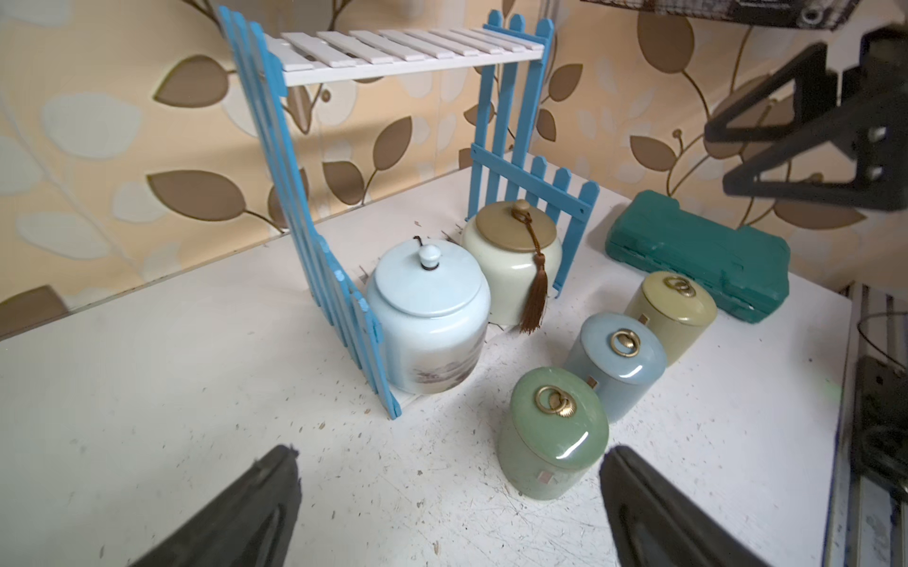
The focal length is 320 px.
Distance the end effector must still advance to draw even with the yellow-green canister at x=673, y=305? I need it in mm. 239 mm along the approach axis.
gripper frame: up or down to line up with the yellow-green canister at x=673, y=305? It's down in the gripper's frame.
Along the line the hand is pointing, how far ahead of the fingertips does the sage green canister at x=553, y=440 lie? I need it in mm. That'd be 100 mm.
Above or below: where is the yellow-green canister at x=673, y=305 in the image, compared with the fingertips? In the image, the yellow-green canister at x=673, y=305 is above the fingertips.
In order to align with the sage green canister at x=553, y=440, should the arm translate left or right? The sage green canister at x=553, y=440? right.
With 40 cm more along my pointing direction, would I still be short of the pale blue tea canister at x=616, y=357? no
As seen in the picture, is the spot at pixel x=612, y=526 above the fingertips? No.
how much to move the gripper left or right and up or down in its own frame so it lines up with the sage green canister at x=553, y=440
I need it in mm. Move 76 mm right and 119 mm down.
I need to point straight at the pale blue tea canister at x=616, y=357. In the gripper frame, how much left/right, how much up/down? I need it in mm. You'd move 152 mm right and 104 mm down.
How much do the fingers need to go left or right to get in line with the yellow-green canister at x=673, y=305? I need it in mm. Roughly 244 mm right.
